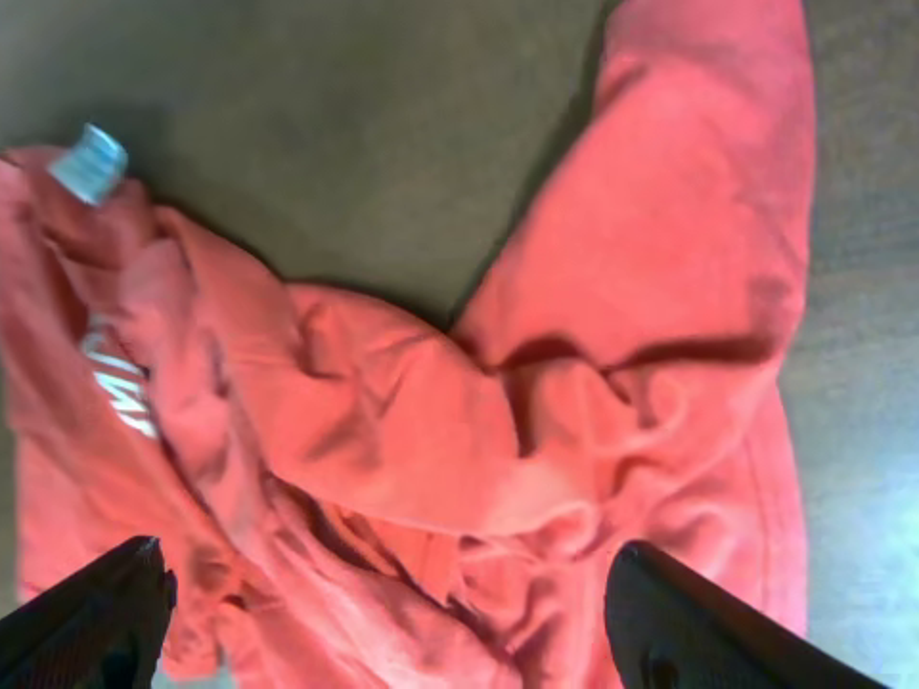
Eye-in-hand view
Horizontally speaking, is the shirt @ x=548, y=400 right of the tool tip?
yes
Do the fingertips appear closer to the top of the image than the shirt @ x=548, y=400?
no
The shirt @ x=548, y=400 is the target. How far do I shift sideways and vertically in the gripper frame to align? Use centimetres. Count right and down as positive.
(6.7, 6.1)
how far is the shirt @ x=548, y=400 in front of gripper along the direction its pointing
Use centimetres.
15.8
